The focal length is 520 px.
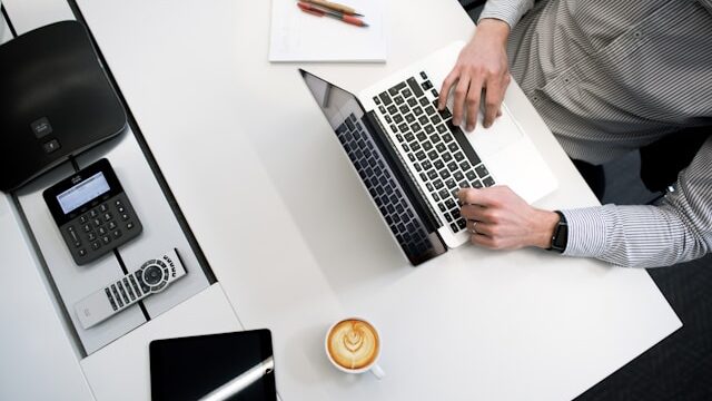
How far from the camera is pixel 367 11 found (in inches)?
37.5

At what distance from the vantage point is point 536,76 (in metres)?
1.05

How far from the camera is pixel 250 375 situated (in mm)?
820

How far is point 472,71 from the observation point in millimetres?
878

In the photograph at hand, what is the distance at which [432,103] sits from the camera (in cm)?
89

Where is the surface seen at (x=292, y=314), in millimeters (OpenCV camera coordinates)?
(-103, 184, 842)

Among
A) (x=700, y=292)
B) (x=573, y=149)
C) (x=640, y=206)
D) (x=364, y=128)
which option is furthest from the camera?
(x=700, y=292)

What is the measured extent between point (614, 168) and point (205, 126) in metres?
1.29

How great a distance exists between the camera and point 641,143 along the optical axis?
1062 mm

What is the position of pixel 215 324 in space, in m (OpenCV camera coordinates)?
(-0.23, 0.20, 0.84)

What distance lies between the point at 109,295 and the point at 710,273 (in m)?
1.63

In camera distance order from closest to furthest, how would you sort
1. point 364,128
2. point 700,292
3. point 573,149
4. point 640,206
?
point 364,128
point 640,206
point 573,149
point 700,292

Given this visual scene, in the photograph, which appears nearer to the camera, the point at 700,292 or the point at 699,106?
the point at 699,106

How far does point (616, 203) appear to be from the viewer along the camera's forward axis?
160 cm

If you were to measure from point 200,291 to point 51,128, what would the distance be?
381mm

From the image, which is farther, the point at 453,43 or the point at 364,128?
the point at 453,43

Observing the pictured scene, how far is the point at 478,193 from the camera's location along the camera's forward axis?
31.7 inches

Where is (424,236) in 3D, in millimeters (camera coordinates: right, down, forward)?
(100, 53, 761)

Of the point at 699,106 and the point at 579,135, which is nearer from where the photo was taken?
the point at 699,106

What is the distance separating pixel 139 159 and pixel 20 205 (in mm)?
217

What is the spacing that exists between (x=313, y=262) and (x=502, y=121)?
40cm

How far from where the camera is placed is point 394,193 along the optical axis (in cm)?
78

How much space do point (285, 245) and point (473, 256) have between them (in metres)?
0.31
